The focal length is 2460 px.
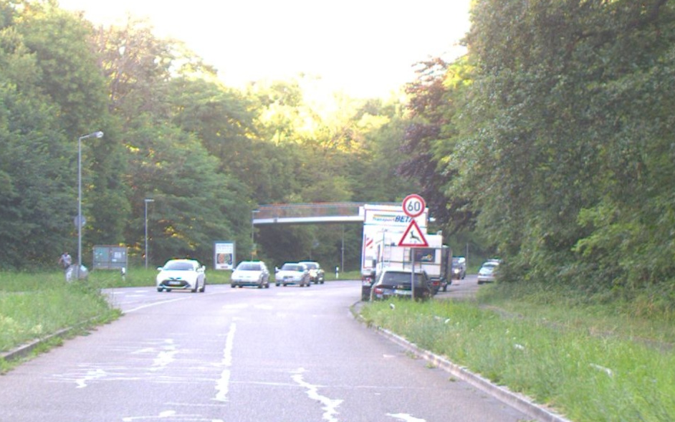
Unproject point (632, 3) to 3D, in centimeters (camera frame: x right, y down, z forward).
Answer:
(489, -342, 4114)

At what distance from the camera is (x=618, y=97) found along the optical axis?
41424 millimetres

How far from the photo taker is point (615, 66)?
41.5 m

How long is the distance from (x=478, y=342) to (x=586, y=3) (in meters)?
9.97

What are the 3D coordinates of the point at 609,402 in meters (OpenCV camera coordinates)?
(2.37, 1.66, 21.54)

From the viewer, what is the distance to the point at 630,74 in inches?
1669

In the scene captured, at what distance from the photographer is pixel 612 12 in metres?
46.9

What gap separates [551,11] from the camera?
41.7 m

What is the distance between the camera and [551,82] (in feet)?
138

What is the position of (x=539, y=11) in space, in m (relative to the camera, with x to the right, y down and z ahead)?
(3.45, -3.38, 42.25)

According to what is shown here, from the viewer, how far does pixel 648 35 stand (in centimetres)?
4147

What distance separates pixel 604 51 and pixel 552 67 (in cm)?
102

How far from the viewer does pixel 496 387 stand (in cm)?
2904

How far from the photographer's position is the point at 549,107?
4365 centimetres
